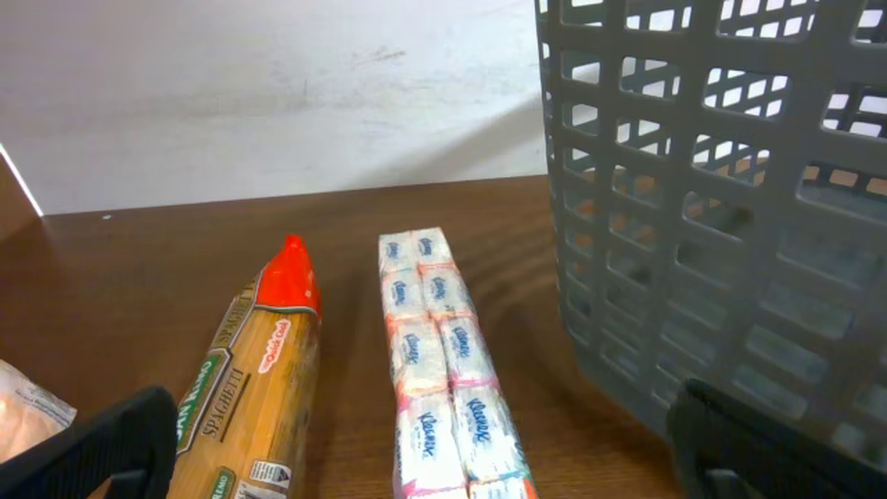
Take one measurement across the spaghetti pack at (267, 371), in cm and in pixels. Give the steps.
Actual span ≈ 7.5 cm
Endpoints: (202, 363), (317, 377)
Span in the image = sqrt((317 - 202)^2 + (377 - 363)^2) = 116 px
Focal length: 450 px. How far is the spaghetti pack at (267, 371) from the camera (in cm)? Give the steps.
Distance from the camera = focal length * actual span / span in the image = 450 * 7.5 / 116 = 29.1 cm
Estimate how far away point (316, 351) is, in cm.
34.4
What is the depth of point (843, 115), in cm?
41.3
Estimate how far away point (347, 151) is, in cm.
61.0
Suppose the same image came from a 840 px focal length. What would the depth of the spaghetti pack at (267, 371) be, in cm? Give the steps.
Distance from the camera = focal length * actual span / span in the image = 840 * 7.5 / 116 = 54.3 cm
